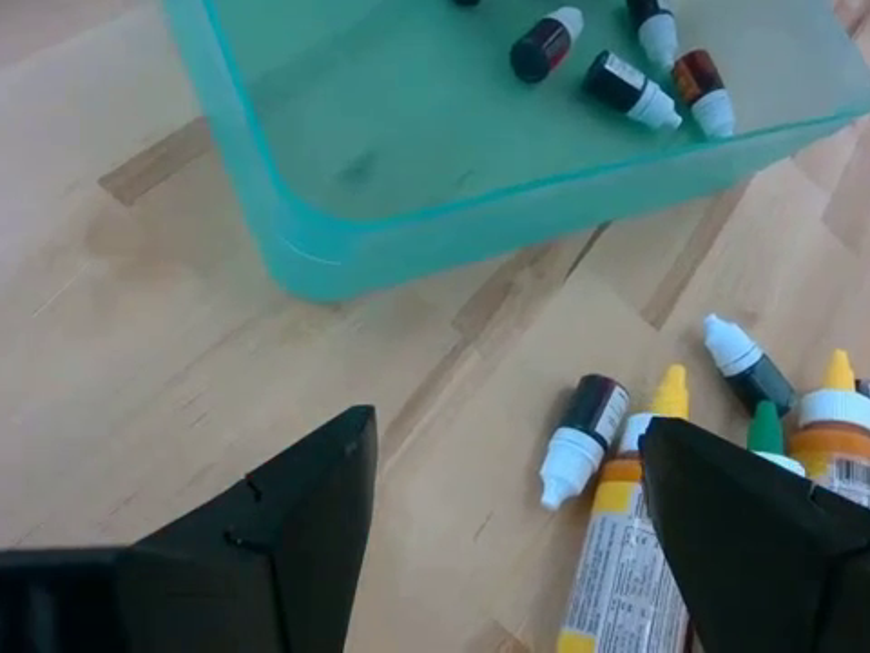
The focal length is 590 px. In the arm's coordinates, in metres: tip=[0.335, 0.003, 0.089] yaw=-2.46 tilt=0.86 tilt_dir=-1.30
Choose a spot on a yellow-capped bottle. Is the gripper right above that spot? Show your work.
Yellow-capped bottle: pixel (628, 610)
Spot straight below the gripper: (377, 497)
Gap right in the picture ≈ 0.066 m
Gap up in the picture ≈ -0.032 m
Picture right, in the arm's axes = (cos(yaw), sin(yaw)) = (cos(-2.46), sin(-2.46)) = (-0.777, -0.630)
Picture up, in the arm's axes = (-sin(yaw), cos(yaw)) = (0.630, -0.777)
Move = gap right · picture right + gap up · picture up = 0.066 · (-0.777, -0.630) + (-0.032) · (0.630, -0.777) = (-0.071, -0.017) m
New position = tip + move = (0.335, 0.003) + (-0.071, -0.017) = (0.264, -0.014) m
Length of the move = √((-0.071)² + (-0.017)²) = 0.073 m
Lined up (within 0.02 m)? 0.073 ≥ 0.02, so no
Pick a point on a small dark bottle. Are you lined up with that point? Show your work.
Small dark bottle: pixel (539, 51)
Spot straight below the gripper: (377, 497)
Gap right in the picture ≈ 0.048 m
Gap up in the picture ≈ 0.180 m
Picture right, in the arm's axes = (cos(yaw), sin(yaw)) = (cos(-2.46), sin(-2.46)) = (-0.777, -0.630)
Picture up, in the arm's axes = (-sin(yaw), cos(yaw)) = (0.630, -0.777)
Move = gap right · picture right + gap up · picture up = 0.048 · (-0.777, -0.630) + 0.180 · (0.630, -0.777) = (0.076, -0.170) m
New position = tip + move = (0.335, 0.003) + (0.076, -0.170) = (0.411, -0.167) m
Length of the move = √(0.076² + (-0.170)²) = 0.186 m
Lined up (within 0.02 m)? 0.186 ≥ 0.02, so no
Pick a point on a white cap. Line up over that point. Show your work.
White cap: pixel (733, 347)
Spot straight below the gripper: (377, 497)
Gap right in the picture ≈ 0.137 m
Gap up in the picture ≈ 0.064 m
Picture right, in the arm's axes = (cos(yaw), sin(yaw)) = (cos(-2.46), sin(-2.46)) = (-0.777, -0.630)
Picture up, in the arm's axes = (-sin(yaw), cos(yaw)) = (0.630, -0.777)
Move = gap right · picture right + gap up · picture up = 0.137 · (-0.777, -0.630) + 0.064 · (0.630, -0.777) = (-0.066, -0.136) m
New position = tip + move = (0.335, 0.003) + (-0.066, -0.136) = (0.269, -0.133) m
Length of the move = √((-0.066)² + (-0.136)²) = 0.151 m
Already lined up (within 0.02 m)? 0.151 ≥ 0.02, so no
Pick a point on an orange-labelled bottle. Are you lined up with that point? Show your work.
Orange-labelled bottle: pixel (838, 447)
Spot straight below the gripper: (377, 497)
Gap right in the picture ≈ 0.167 m
Gap up in the picture ≈ 0.024 m
Picture right, in the arm's axes = (cos(yaw), sin(yaw)) = (cos(-2.46), sin(-2.46)) = (-0.777, -0.630)
Picture up, in the arm's axes = (-sin(yaw), cos(yaw)) = (0.630, -0.777)
Move = gap right · picture right + gap up · picture up = 0.167 · (-0.777, -0.630) + 0.024 · (0.630, -0.777) = (-0.115, -0.124) m
New position = tip + move = (0.335, 0.003) + (-0.115, -0.124) = (0.220, -0.121) m
Length of the move = √((-0.115)² + (-0.124)²) = 0.169 m
Lined up (within 0.02 m)? 0.169 ≥ 0.02, so no
